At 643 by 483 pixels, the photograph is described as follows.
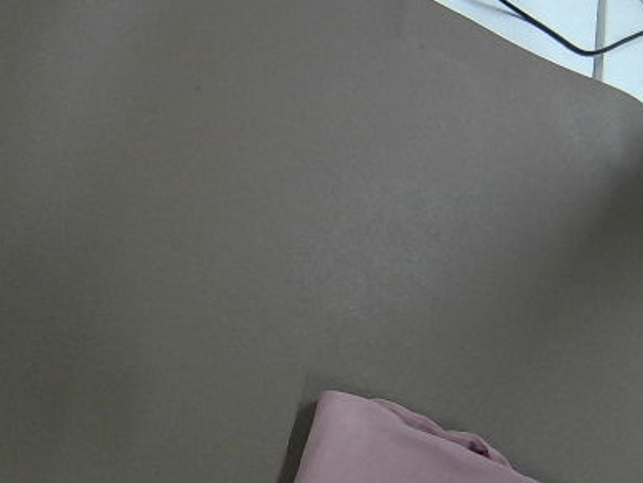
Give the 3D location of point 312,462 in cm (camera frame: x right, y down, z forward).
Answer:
(-0.3, 7.8, 27.0)

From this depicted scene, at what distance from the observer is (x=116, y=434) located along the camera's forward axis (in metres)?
0.248

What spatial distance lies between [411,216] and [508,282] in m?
0.053

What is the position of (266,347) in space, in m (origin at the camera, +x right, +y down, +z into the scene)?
(-0.021, 0.039, 0.284)

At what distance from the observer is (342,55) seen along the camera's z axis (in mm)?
360

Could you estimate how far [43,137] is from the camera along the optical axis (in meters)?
0.280

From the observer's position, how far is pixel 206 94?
0.319 meters

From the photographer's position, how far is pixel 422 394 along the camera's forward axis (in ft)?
1.001

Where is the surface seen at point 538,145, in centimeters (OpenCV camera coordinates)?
(10.8, -4.7, 39.2)

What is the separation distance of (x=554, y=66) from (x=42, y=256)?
0.289 metres

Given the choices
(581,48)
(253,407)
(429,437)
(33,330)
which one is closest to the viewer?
(33,330)

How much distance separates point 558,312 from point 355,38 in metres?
0.157

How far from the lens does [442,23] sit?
0.398m

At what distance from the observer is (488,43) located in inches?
16.05

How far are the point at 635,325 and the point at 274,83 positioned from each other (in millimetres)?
202

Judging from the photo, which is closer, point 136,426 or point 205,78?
point 136,426

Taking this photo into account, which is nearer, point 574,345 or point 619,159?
point 574,345

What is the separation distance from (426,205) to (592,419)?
0.381 ft

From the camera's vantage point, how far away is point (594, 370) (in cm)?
34.7

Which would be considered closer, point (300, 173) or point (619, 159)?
point (300, 173)

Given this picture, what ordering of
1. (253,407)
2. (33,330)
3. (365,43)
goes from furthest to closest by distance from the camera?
(365,43)
(253,407)
(33,330)

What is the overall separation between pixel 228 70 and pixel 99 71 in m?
0.056

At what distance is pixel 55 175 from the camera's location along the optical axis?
10.85 inches
